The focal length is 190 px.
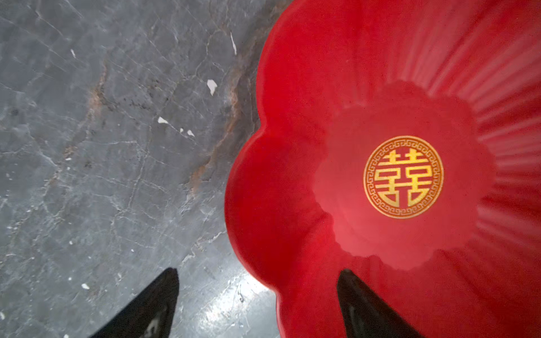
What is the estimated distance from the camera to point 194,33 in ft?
0.48

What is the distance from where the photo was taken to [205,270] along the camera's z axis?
6.35 inches

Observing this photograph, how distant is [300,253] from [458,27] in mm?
172

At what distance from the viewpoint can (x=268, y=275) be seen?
0.356 ft

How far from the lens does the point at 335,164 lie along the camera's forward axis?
0.15m

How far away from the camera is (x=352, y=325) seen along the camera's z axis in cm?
8.1

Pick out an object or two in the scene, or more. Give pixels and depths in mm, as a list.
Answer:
- red plate [292, 190]: 132 mm

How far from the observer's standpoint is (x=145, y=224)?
160 mm

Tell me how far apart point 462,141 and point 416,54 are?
0.237 feet

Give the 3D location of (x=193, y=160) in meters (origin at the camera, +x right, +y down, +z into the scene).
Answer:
(-0.053, -0.007, 0.155)

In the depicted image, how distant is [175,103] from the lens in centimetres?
15.2

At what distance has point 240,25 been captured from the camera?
5.71 inches

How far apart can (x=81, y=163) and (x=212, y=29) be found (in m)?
0.15

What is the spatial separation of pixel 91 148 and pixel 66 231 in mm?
72

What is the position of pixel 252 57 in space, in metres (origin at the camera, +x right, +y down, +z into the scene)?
(-0.005, -0.081, 0.146)

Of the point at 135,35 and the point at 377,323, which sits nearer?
the point at 377,323

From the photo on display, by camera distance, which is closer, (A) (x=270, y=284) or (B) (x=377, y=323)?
(B) (x=377, y=323)

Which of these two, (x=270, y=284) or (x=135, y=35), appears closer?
(x=270, y=284)
